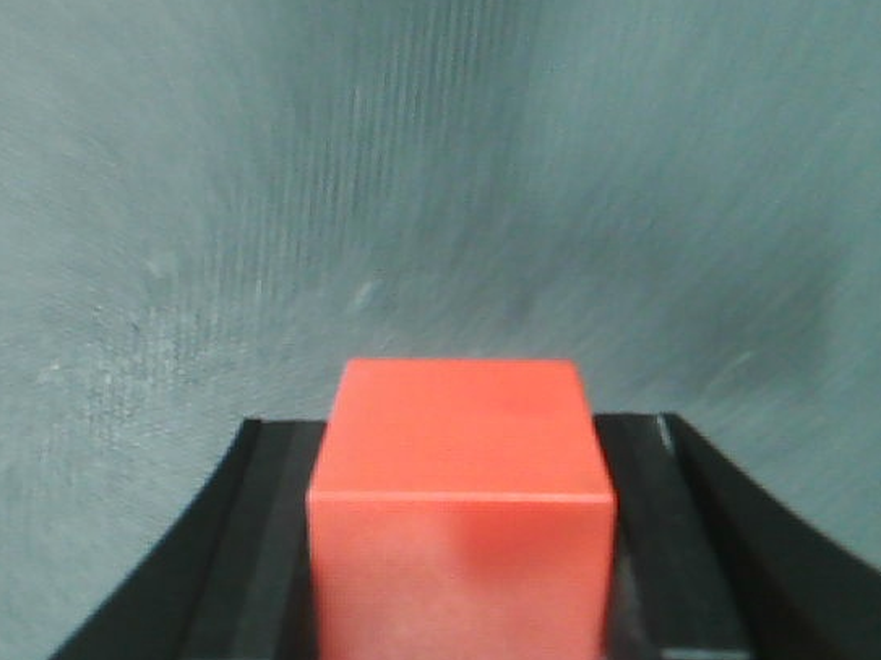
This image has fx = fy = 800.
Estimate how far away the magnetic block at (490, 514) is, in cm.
8.9
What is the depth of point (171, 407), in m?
0.170
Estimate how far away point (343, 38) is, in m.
0.157
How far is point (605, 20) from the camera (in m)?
0.153
